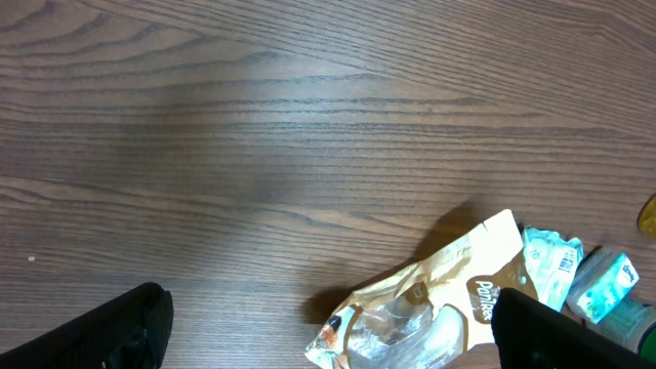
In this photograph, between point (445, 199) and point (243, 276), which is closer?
point (243, 276)

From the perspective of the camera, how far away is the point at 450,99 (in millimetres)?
295

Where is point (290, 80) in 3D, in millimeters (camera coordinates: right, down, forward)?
(-30, -82, 261)

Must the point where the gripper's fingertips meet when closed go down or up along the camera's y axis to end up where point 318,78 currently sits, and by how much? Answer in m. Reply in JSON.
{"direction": "up", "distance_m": 0.119}

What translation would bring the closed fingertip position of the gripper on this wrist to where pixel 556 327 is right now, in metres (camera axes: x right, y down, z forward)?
(0.050, -0.003, -0.024)

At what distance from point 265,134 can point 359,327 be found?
18.0cm

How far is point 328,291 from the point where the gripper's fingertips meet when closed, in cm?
22.6

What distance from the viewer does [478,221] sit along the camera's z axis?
0.332 m

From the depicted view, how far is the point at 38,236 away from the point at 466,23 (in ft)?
1.243

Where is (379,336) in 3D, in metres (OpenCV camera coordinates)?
(0.043, 0.129, 0.283)

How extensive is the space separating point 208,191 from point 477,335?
0.297m

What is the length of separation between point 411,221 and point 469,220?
0.064 m

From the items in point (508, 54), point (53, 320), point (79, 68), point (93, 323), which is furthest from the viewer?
point (508, 54)

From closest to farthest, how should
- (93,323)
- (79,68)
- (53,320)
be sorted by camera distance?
(93,323), (79,68), (53,320)

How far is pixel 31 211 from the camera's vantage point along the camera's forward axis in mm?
239

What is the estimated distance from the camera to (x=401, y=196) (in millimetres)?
306

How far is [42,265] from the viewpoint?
9.82 inches

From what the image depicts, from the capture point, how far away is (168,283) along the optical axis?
0.275 metres

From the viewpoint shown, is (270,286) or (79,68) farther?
(270,286)

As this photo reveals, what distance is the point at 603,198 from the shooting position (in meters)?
0.364

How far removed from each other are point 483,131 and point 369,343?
0.217 m

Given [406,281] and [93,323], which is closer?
[93,323]

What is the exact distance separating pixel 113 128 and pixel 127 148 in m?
0.016

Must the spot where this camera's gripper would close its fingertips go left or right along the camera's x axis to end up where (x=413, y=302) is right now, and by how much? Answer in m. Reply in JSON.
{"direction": "right", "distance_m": 0.074}

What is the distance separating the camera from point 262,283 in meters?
0.295

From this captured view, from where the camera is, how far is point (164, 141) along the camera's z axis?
0.820ft

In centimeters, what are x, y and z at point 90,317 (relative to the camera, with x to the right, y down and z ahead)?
(-5.1, 2.8, 7.1)
